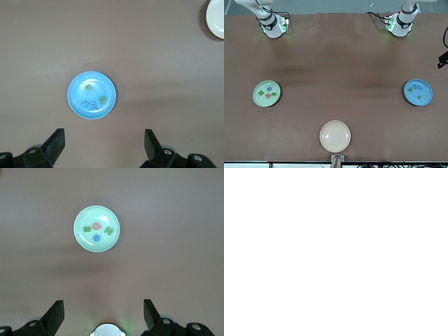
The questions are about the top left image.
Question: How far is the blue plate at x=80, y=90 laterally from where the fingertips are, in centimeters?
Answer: 13.0 left

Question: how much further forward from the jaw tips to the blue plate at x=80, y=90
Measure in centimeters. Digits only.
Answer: 41.4

